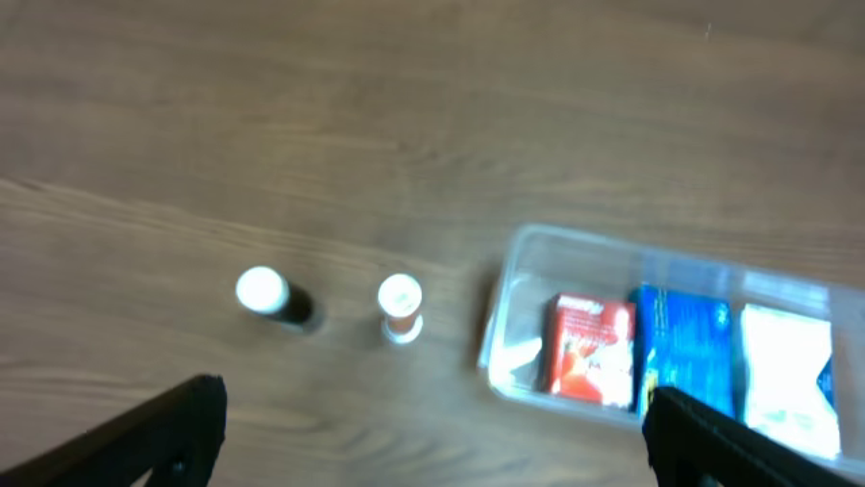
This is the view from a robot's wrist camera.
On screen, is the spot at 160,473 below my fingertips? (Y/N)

Y.

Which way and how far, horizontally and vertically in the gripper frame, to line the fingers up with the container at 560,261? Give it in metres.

right 0.126; down 0.137

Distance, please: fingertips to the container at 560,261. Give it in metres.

0.368

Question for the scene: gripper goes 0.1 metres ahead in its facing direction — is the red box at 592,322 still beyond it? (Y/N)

Y.

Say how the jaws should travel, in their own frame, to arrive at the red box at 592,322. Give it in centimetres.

right 14.0; down 16.1; forward 24.8

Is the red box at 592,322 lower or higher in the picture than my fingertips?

Higher.

